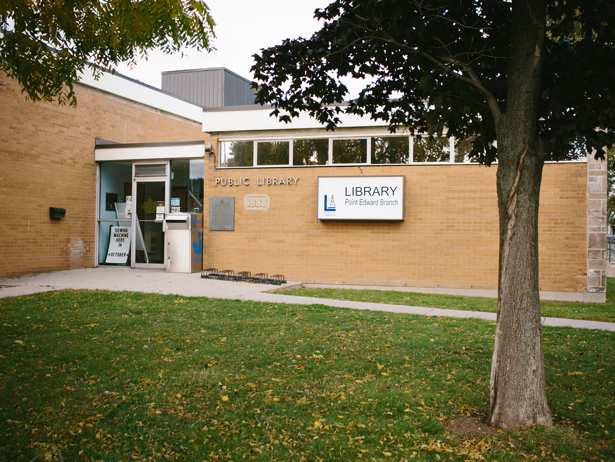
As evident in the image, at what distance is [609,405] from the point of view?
4.05 m

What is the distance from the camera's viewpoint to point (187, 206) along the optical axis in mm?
14947

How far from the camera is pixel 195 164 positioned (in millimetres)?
14844

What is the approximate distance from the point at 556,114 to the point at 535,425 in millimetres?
2361

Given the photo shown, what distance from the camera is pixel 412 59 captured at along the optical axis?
15.3ft

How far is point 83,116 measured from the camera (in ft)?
48.9

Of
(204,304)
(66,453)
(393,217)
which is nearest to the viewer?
(66,453)

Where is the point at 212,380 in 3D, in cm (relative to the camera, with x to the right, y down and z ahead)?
(-92, 145, 465)

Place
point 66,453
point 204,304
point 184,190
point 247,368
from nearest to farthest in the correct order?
point 66,453 → point 247,368 → point 204,304 → point 184,190

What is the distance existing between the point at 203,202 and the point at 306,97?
920 cm

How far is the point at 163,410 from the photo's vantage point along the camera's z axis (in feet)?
12.9

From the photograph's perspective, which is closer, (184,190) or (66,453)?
(66,453)

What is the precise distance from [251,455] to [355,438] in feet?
2.53

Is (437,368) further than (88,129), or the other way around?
(88,129)

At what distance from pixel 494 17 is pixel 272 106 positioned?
9.02 ft

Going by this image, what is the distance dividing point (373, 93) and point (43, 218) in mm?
11477

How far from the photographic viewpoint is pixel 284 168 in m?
13.6

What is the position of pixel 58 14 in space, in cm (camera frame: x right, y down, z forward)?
(-301, -261, 581)

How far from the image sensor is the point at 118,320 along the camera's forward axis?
715cm

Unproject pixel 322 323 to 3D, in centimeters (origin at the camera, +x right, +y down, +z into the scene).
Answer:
(23, 143, 731)

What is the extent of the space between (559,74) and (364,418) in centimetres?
326

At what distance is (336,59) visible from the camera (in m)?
5.34

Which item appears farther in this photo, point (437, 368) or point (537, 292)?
point (437, 368)
